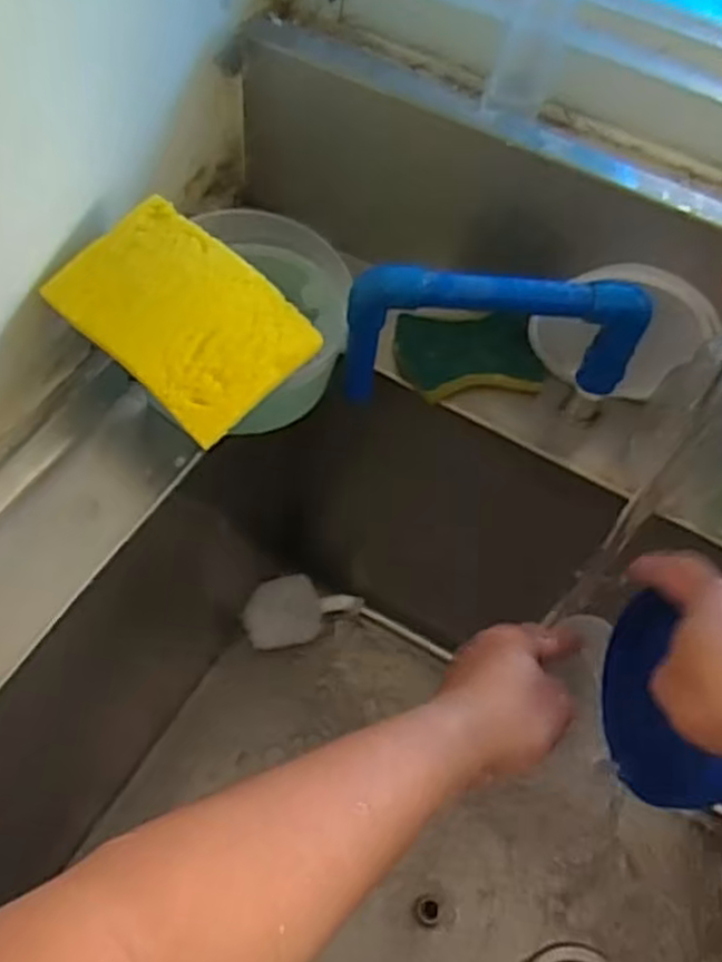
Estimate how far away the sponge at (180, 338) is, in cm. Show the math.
Edges: (100, 237), (268, 395)
Physical span ~ 13.8 cm
Span in the image = sqrt((268 - 100)**2 + (395 - 237)**2) = 231 px
Focal length ~ 840 px
Distance from the camera = focal length * physical span / span in the image = 840 * 13.8 / 231 = 50.2 cm
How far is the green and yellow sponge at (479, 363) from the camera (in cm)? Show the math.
Edges: (395, 367), (544, 368)
Physical span ~ 10.6 cm
Span in the image = sqrt((544 - 395)**2 + (368 - 367)**2) = 149 px
Distance from the camera = focal length * physical span / span in the image = 840 * 10.6 / 149 = 59.8 cm
